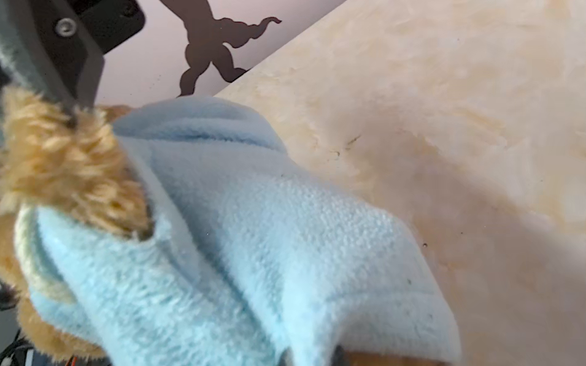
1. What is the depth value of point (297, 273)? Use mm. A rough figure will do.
approx. 98 mm
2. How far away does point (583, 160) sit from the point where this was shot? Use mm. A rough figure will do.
approx. 293 mm
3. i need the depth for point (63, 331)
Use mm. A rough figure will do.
approx. 112 mm
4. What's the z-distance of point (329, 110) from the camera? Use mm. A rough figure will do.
approx. 479 mm
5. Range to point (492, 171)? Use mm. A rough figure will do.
approx. 324 mm
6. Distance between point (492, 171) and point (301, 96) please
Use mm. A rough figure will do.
approx. 269 mm
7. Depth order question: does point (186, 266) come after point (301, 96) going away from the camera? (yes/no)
no
